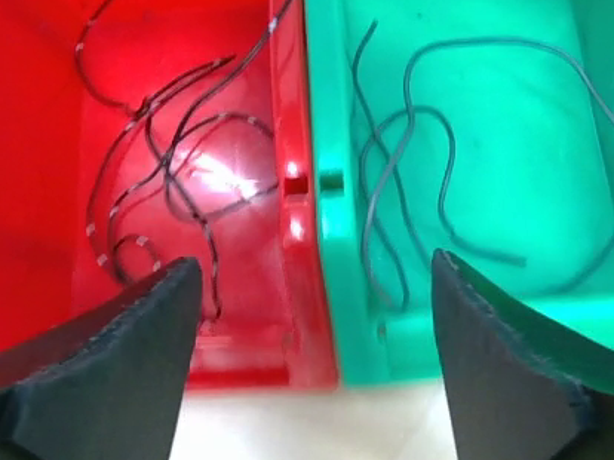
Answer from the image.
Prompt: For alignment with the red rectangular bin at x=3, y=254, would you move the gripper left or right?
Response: left

